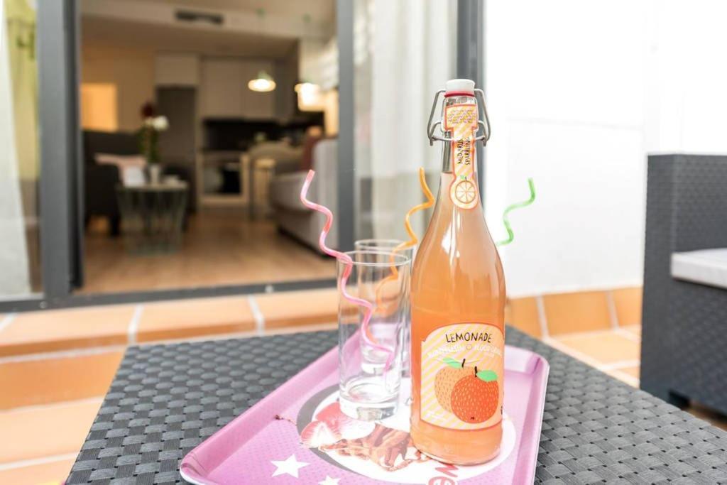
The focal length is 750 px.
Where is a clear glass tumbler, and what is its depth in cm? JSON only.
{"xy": [372, 336], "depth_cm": 72.8}
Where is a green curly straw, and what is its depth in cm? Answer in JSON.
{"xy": [513, 208], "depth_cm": 71.0}
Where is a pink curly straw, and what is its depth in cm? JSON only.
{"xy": [345, 270], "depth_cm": 66.7}
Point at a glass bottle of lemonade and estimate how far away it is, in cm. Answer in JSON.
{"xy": [457, 306], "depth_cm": 61.9}
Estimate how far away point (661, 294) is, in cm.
116.3
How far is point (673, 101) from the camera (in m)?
1.601
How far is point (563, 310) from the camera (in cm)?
162.0
